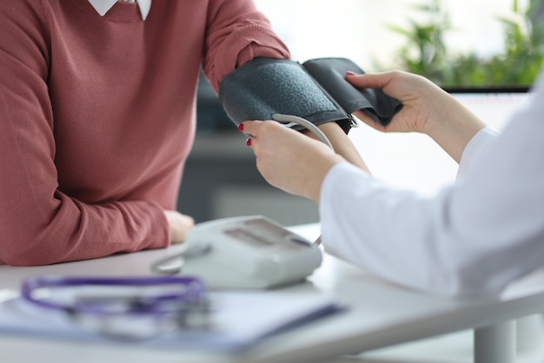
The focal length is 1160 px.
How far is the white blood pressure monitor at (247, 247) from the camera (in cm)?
118.1
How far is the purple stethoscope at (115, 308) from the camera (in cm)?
104.0
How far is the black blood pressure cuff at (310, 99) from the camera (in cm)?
143.6
